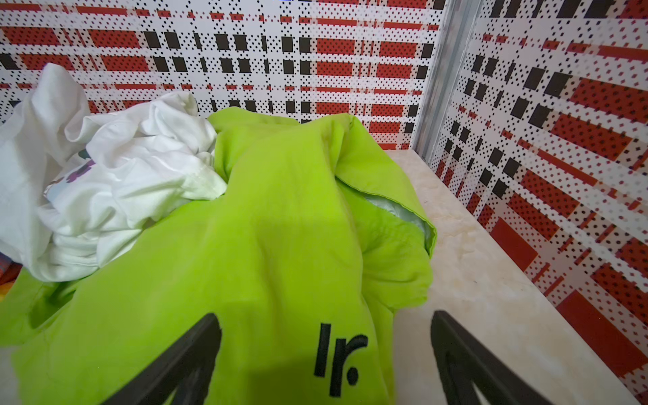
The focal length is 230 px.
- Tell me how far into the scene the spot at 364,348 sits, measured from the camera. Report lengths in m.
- Depth: 0.12 m.
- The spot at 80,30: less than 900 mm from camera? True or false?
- true
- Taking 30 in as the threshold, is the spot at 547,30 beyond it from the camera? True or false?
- false
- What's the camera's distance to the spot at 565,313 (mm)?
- The camera is 259 mm from the spot at 565,313.
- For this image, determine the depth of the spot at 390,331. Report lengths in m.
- It's about 0.15 m away.
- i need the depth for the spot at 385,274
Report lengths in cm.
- Somewhere near 18 cm.
